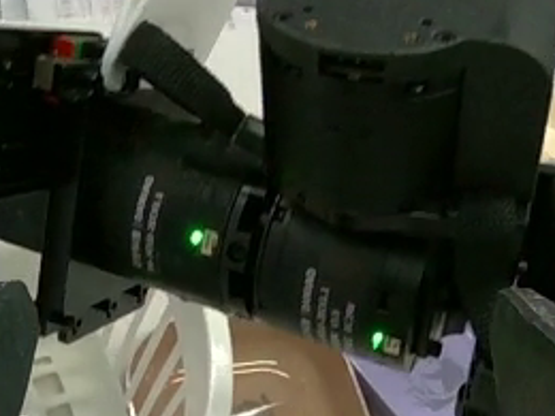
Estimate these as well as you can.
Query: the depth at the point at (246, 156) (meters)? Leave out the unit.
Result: 0.230
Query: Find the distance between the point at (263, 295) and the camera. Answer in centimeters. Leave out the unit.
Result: 23.3
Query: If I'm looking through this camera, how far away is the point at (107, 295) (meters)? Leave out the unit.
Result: 0.277
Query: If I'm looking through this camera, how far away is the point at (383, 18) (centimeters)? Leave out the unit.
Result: 18.0
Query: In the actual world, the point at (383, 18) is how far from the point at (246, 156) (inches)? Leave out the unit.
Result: 2.6
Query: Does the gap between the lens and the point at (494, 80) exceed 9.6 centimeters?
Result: yes
